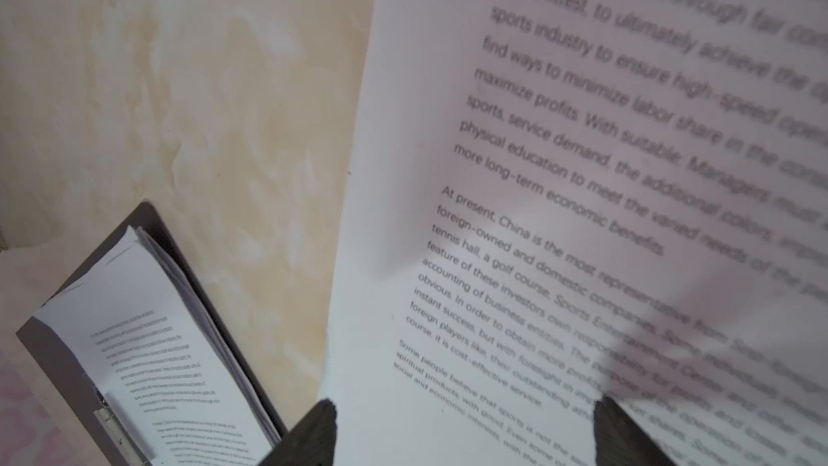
**Question:** If the camera panned right, would the metal clip at (122, 437)'s distance from the centre of the view grow?
**Answer:** yes

**Question:** Suppose a camera move to centre the metal clip at (122, 437) is too small. Which side of centre will the metal clip at (122, 437) still be on, right or left?
**Answer:** left

